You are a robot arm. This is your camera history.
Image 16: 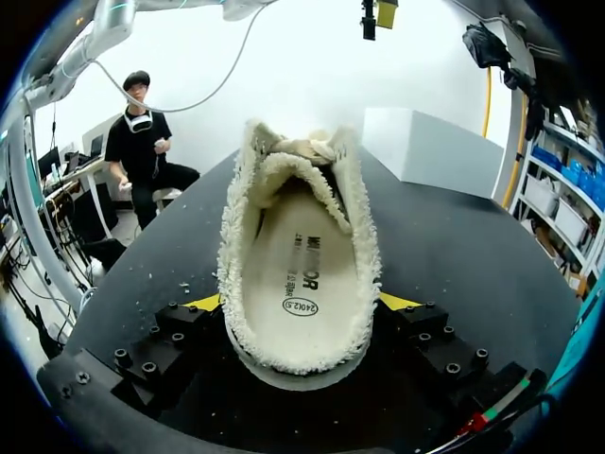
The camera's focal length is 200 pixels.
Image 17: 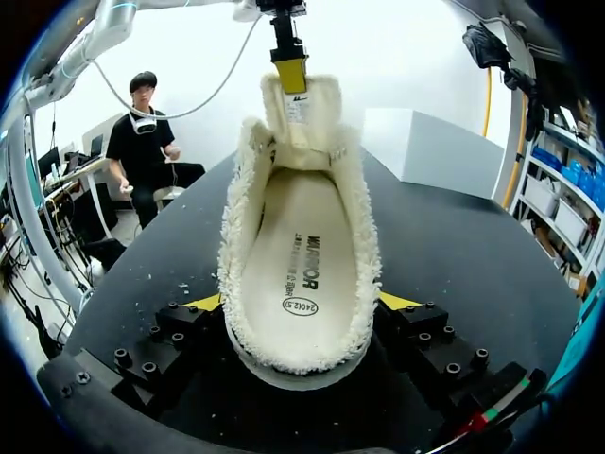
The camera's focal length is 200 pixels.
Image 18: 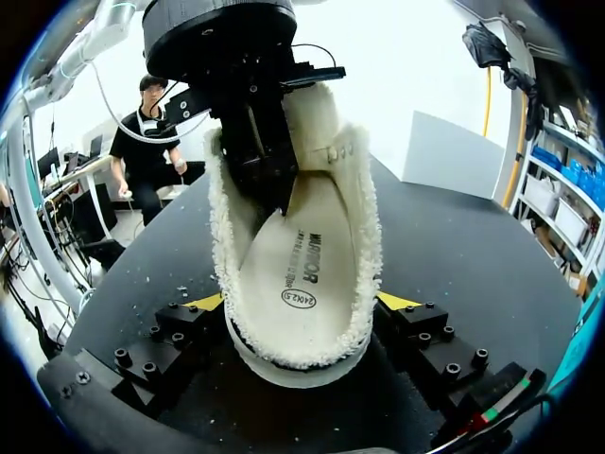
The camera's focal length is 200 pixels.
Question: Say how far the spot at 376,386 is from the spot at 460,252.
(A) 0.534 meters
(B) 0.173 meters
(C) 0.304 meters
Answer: B

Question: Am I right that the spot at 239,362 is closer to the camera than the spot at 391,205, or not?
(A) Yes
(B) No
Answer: A

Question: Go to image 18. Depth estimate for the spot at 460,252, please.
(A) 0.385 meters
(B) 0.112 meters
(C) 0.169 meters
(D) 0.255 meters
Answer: C

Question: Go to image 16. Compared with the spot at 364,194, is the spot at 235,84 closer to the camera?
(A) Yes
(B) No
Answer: B

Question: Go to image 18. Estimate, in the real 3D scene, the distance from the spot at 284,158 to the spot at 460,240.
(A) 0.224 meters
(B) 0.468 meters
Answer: A

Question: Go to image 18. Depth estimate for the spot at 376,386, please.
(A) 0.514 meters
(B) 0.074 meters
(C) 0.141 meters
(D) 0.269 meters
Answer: B

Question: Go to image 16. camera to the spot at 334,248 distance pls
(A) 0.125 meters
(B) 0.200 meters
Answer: A

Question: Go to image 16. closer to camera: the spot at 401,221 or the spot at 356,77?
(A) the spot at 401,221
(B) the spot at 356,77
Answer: A

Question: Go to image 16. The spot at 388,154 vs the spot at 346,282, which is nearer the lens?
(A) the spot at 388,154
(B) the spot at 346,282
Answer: B

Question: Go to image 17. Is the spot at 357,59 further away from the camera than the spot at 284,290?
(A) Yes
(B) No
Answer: A

